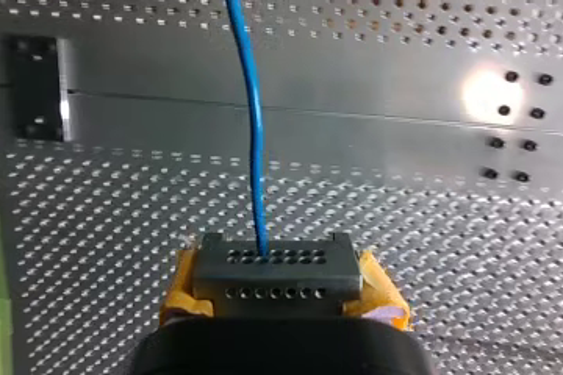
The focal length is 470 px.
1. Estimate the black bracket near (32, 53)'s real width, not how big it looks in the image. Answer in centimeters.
Around 5.2cm across.
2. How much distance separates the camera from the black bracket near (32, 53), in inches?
Approximately 17.6in.
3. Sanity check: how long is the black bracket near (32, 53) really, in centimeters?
It's 9.6cm long.
